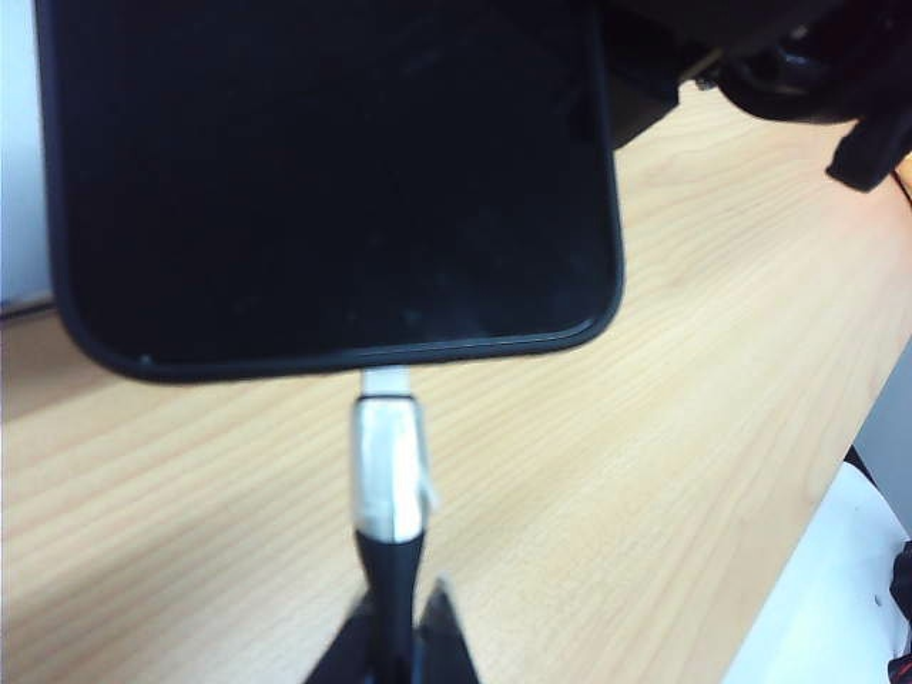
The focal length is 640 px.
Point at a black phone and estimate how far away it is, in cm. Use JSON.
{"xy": [335, 171], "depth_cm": 8.9}
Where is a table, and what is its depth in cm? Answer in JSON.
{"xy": [641, 429], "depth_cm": 27.0}
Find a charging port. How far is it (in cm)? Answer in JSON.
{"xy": [385, 359], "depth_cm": 8.9}
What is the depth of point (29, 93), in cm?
14.6
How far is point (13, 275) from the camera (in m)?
0.130
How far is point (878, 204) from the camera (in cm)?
64.7
